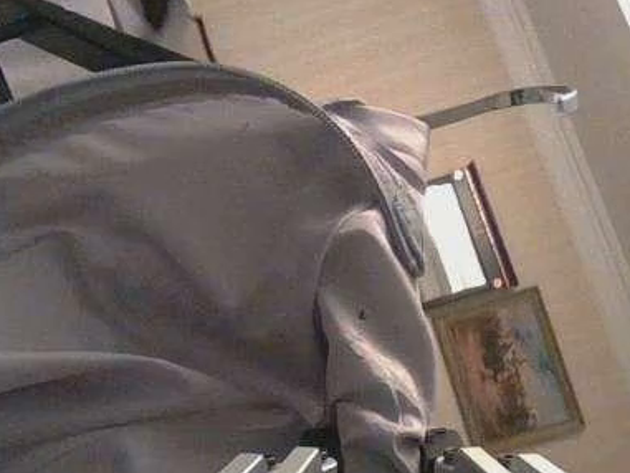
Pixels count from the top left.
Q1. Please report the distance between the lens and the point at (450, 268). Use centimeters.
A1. 362.7

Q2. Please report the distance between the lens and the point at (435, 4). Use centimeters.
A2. 410.5

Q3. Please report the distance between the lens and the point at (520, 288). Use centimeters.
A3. 359.6

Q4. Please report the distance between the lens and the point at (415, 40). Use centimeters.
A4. 405.6

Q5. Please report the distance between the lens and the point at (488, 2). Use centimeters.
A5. 407.5

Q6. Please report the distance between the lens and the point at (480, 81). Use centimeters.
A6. 394.7

